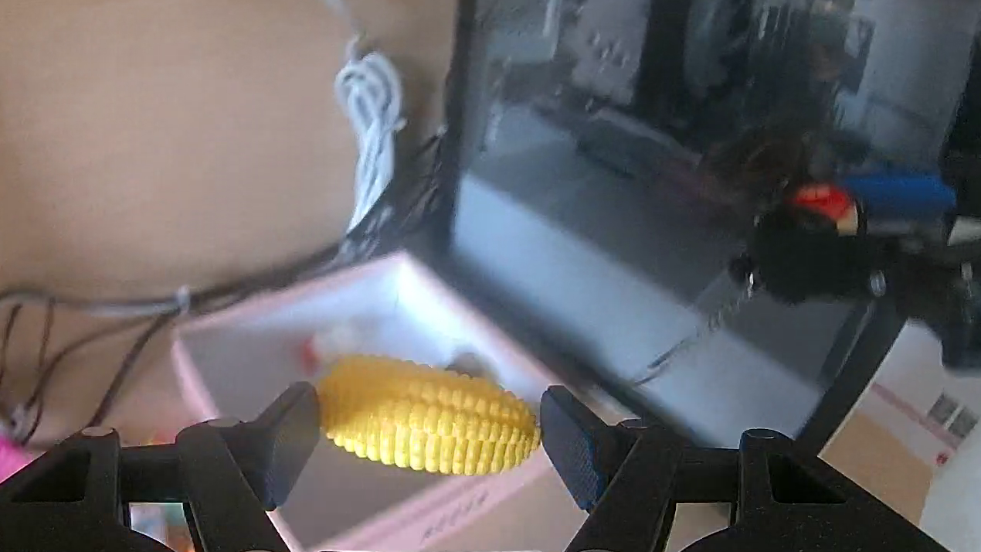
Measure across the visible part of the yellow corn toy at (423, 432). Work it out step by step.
True span ≈ 2.6 cm
Opposite edges: (415, 469), (438, 369)
Apparent span = √((438 - 415)² + (469 - 369)²) = 103 px
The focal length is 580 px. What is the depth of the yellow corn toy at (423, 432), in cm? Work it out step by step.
Depth = focal length · true span / apparent span = 580 · 2.6 / 103 = 14.6 cm
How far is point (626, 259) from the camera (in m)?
0.378
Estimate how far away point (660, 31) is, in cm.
30.3
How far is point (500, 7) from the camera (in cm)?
38.5
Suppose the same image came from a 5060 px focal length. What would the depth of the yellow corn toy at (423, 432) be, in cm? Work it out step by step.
Depth = focal length · true span / apparent span = 5060 · 2.6 / 103 = 127.7 cm
